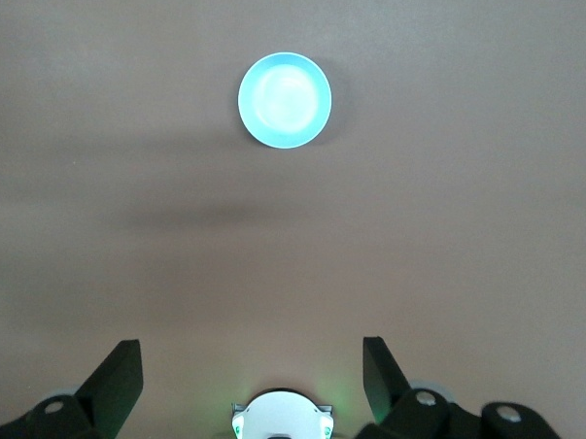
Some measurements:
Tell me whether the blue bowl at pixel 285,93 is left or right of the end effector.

Hmm, right.

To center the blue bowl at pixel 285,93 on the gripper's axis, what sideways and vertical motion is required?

Go 2.5 centimeters to the right and 17.2 centimeters up.

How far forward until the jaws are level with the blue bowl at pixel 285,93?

Estimated 36.5 centimeters.

